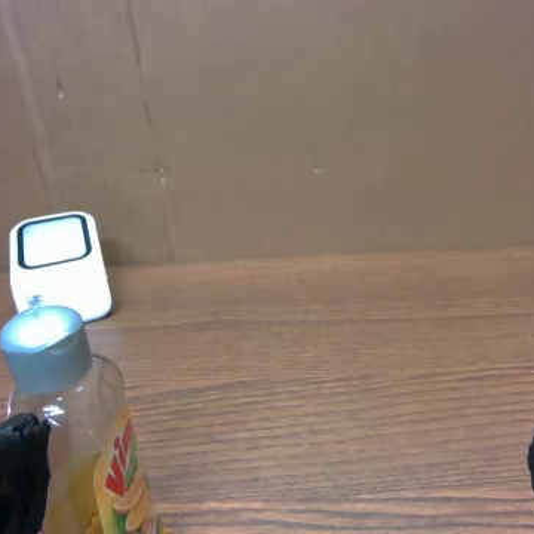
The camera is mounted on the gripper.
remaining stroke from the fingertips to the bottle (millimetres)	80
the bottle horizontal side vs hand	left
